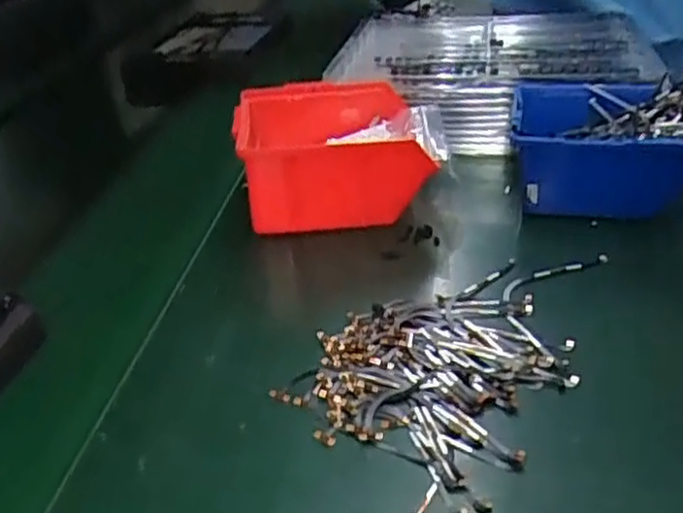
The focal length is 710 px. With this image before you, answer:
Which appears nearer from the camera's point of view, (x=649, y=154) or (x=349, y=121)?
(x=649, y=154)

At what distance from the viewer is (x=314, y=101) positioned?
55.2cm

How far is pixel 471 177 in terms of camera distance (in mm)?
564

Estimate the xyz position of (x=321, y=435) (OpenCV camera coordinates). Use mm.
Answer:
(-9, 83, 332)

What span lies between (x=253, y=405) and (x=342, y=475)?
63 millimetres

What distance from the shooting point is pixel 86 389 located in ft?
1.404

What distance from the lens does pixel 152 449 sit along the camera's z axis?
33.4cm

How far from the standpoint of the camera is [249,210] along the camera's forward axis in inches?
19.42

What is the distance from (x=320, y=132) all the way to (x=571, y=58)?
22.5 cm

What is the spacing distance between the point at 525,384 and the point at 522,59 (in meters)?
0.339

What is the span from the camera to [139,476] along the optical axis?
322mm

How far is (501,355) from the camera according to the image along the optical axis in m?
0.370

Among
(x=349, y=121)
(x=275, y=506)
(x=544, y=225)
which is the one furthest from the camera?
(x=349, y=121)

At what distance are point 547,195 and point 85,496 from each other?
13.28 inches

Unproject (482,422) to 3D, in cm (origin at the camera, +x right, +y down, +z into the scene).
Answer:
(6.6, 7.7, 33.3)

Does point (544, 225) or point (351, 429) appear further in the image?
point (544, 225)

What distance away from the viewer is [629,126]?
1.656ft

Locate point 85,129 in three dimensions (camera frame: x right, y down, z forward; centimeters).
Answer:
(-65.2, -32.3, 182.3)

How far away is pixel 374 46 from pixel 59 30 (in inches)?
47.61

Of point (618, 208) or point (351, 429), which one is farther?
point (618, 208)

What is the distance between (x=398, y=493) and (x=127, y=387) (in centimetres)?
15.2

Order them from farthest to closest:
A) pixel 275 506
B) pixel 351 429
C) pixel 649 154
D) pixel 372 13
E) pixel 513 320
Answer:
pixel 372 13 → pixel 649 154 → pixel 513 320 → pixel 351 429 → pixel 275 506

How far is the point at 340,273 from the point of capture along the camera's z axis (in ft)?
1.527
